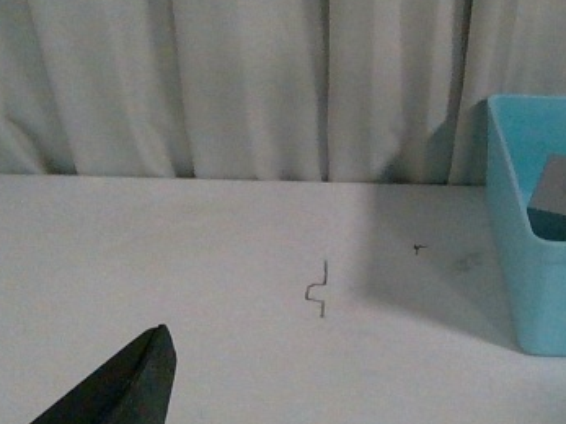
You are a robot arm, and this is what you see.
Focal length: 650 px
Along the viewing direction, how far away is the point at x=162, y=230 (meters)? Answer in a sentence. I'd estimate 0.60 m.
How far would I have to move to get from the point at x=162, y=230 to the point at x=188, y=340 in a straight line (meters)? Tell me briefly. Roughly 0.14 m in a straight line.
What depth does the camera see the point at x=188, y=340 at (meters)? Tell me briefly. Roughly 0.49 m.
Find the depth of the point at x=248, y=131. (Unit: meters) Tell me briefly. 0.63 m, roughly.
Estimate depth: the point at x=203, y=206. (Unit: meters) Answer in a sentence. It's roughly 0.63 m from the lens.
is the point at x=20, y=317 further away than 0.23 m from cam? yes
